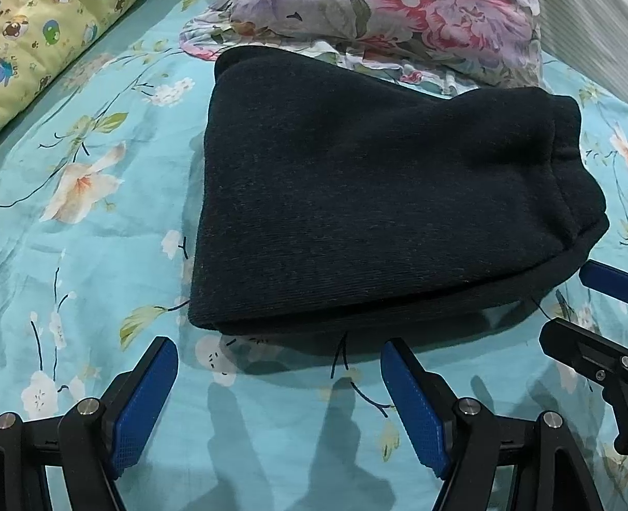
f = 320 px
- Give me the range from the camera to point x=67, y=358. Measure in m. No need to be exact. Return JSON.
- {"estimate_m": 0.12}
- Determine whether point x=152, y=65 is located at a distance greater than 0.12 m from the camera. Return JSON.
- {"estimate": true}
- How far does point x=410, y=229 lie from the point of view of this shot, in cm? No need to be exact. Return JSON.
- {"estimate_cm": 13}
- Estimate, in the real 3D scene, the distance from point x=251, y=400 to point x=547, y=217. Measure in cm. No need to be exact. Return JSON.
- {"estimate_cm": 19}
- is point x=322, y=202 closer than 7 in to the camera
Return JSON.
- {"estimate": true}
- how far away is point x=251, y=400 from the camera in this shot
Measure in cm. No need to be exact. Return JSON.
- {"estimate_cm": 13}
